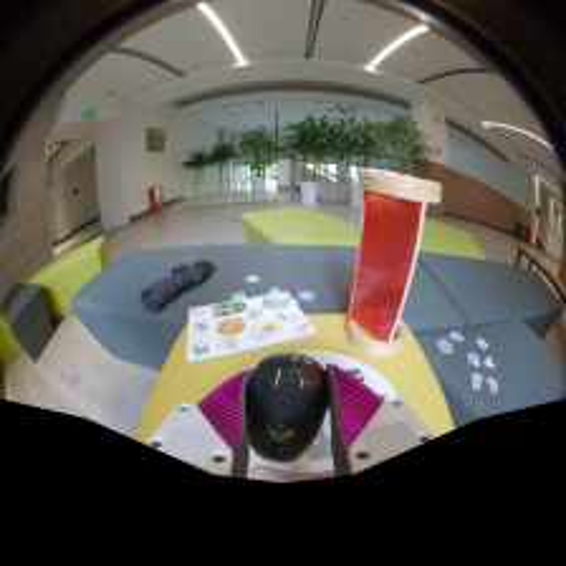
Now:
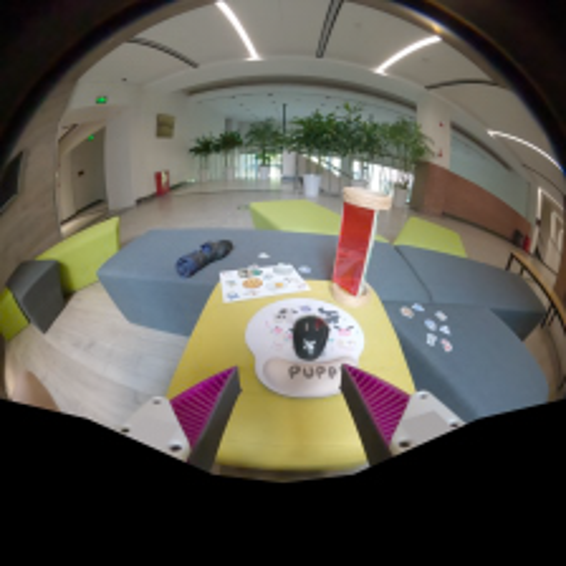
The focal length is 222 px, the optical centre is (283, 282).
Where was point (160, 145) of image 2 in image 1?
[152, 160]
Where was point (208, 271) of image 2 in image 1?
[181, 304]
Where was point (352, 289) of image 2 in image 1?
[381, 331]
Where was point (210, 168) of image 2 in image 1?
[205, 181]
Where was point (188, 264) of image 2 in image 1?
[154, 296]
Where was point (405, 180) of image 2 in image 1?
hidden
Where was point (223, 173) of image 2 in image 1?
[218, 186]
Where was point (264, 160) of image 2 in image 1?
[258, 170]
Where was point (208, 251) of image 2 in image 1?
[180, 277]
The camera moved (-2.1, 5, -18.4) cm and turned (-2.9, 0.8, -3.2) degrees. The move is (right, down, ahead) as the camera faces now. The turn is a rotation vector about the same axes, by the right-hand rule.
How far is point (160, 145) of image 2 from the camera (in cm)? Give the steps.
Match in image 1: (152, 160)
Lens distortion: too large to triangulate
Depth ≈ 395.5 cm
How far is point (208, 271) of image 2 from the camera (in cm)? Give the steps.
Match in image 1: (181, 304)
Lens distortion: too large to triangulate
Depth ≈ 69.4 cm
